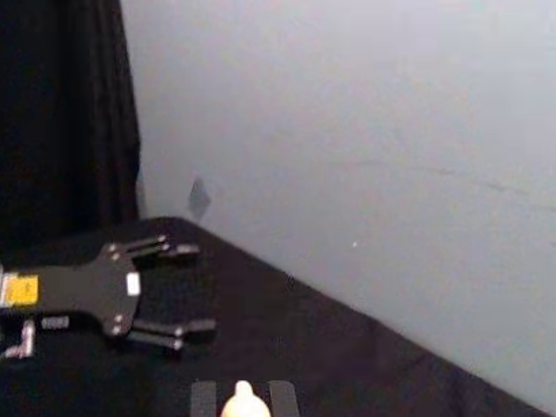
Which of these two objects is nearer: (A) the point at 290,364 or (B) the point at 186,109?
(A) the point at 290,364

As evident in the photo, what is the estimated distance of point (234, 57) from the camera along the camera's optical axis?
69.9 cm

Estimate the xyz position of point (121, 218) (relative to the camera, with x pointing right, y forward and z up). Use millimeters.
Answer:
(-302, 1008, -18)

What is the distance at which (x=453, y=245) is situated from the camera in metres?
0.503

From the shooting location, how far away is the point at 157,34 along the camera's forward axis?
0.841m

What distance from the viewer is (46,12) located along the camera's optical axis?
0.870 meters

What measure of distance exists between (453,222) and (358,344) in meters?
0.151

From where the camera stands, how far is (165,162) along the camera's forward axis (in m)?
0.916

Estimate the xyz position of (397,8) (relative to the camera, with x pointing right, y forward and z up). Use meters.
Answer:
(0.105, 0.496, 0.178)

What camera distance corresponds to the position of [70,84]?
3.025 feet

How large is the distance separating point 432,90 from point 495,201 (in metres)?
0.110

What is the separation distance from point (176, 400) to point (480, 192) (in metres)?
0.316

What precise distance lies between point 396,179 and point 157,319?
11.68 inches

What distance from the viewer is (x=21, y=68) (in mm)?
862

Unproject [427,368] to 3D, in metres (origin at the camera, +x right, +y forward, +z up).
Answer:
(0.137, 0.505, -0.148)

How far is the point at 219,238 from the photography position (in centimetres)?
80.6

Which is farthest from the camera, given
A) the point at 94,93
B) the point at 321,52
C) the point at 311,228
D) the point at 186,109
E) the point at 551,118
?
the point at 94,93

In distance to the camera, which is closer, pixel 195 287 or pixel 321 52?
pixel 321 52

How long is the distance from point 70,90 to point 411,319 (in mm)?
701

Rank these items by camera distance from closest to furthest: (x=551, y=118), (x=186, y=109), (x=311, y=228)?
(x=551, y=118)
(x=311, y=228)
(x=186, y=109)

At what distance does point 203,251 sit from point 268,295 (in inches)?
6.49

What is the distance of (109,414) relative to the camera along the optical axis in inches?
17.14
